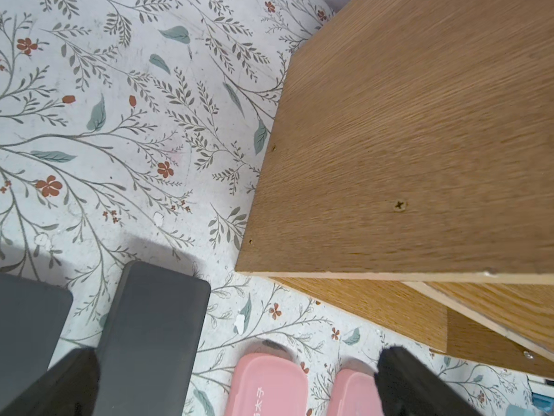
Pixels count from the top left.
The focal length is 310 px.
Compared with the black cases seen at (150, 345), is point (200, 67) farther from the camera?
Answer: yes
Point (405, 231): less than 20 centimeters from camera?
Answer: yes
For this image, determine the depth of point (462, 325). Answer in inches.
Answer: 16.7 inches
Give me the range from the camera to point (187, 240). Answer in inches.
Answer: 10.5 inches
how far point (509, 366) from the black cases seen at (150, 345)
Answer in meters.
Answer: 0.382 meters
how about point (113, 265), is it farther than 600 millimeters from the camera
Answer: no
